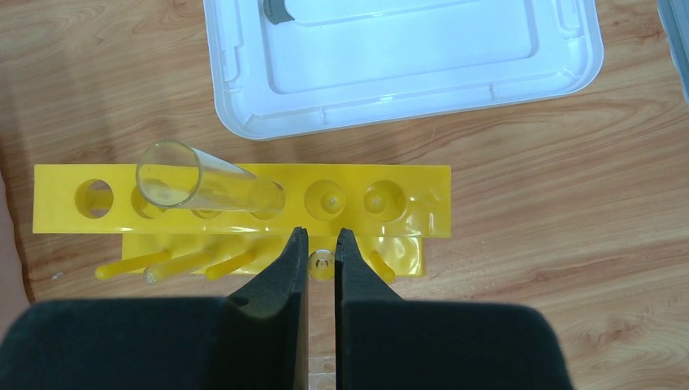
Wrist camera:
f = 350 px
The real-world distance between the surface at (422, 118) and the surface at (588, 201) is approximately 14.4 cm.
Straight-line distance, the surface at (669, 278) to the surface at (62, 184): 41.7 cm.
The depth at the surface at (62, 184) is 19.1 cm.
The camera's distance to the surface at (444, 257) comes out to 27.2 cm.
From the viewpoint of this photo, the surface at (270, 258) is 26.2 cm away.
